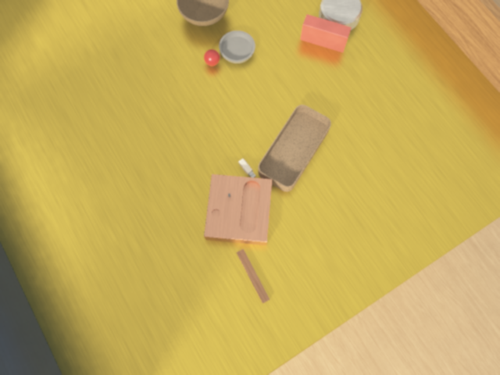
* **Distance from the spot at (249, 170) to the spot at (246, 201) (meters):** 0.06 metres
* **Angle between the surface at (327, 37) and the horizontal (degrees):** 90 deg
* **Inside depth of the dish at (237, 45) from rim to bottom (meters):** 0.01 metres
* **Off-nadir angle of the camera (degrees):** 17 deg
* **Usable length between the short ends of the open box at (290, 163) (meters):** 0.16 metres
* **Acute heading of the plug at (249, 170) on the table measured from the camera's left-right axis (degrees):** 54 deg
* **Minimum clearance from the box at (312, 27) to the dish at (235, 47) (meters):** 0.10 metres
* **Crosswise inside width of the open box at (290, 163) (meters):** 0.07 metres
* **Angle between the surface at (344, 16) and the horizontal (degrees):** 0 deg
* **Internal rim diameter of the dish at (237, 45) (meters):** 0.07 metres
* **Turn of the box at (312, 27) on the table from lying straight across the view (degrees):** 20 deg
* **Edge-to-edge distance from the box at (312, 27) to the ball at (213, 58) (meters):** 0.17 metres
